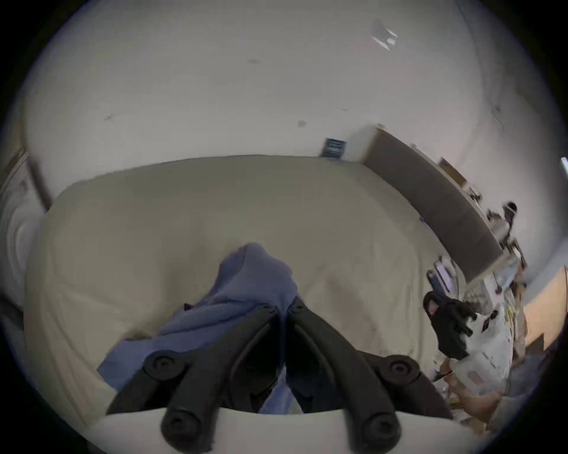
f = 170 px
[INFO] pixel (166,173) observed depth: 56.6 centimeters.
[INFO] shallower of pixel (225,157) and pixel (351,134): Pixel (225,157).
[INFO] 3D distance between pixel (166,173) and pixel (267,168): 45.1 centimeters.
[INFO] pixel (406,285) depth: 46.3 centimeters.
